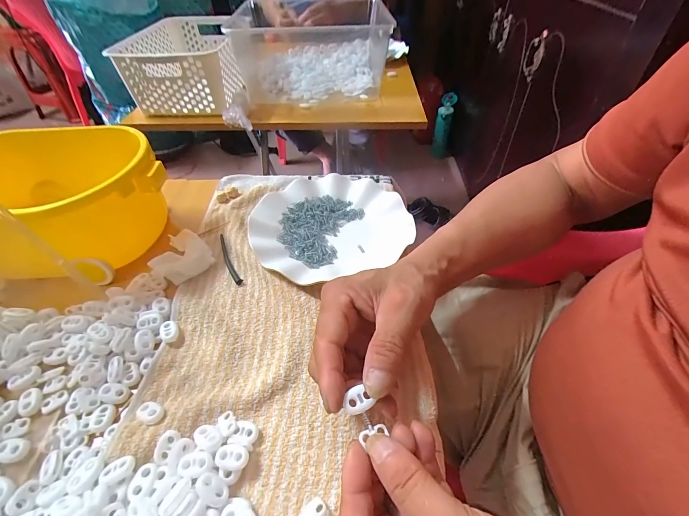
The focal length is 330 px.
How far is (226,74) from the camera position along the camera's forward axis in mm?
634

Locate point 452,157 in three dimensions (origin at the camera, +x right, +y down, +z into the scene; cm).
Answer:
(47.4, -44.3, 146.3)

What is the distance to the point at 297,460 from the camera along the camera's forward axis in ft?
0.779

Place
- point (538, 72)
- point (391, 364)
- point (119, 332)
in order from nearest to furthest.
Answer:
1. point (391, 364)
2. point (119, 332)
3. point (538, 72)

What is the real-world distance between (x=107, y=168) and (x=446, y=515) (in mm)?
496

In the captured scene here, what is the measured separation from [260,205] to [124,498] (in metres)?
0.293

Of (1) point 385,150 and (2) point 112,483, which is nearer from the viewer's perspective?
(2) point 112,483

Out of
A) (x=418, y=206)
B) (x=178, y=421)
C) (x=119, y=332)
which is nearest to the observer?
(x=178, y=421)

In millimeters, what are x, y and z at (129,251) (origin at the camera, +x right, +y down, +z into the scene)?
(-231, -7, 358)

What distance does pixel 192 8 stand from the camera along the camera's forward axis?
1.275m

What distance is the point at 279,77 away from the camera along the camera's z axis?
768mm

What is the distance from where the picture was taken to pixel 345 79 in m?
0.766

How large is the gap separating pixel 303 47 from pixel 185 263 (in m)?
0.727

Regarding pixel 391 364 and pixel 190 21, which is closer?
pixel 391 364

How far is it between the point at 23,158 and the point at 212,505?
1.450 feet

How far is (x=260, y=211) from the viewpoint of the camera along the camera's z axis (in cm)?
39.9

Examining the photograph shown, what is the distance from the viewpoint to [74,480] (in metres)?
0.219

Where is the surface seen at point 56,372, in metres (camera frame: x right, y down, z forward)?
(-0.237, 0.094, 0.275)

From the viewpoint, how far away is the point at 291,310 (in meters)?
0.325

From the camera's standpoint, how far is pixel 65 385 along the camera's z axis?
0.268 m

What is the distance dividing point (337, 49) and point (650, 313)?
84.7cm

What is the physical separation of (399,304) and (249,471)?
15.7 cm

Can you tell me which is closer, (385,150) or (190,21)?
(190,21)
